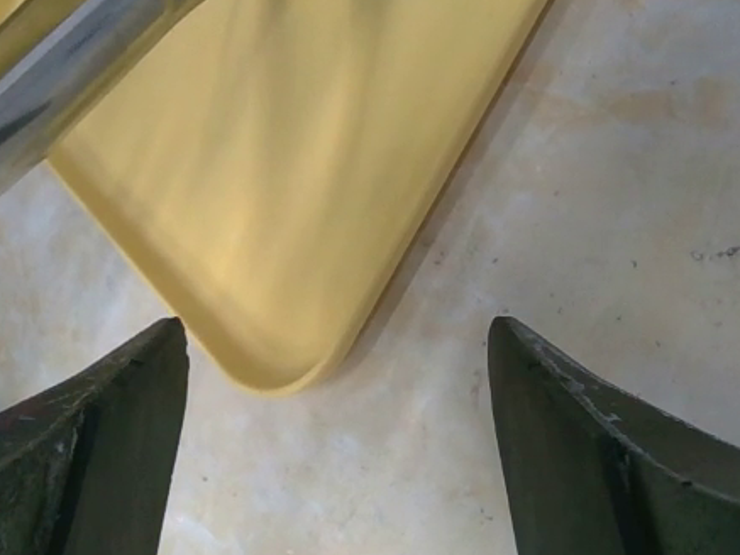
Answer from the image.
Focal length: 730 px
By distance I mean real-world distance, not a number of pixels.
Prompt: How far do you reckon the spot at (251, 104) is from the spot at (679, 515)? A rough figure will do.
Response: I'd say 222 millimeters.

Prompt: Quick one: the spot at (251, 104) or the spot at (458, 491), which is farther out from the camera?
Response: It's the spot at (251, 104).

Prompt: Could you estimate how much farther the spot at (202, 486) is from the camera than the spot at (507, 227)? A rough figure will do.
Response: It's 65 millimeters deeper.

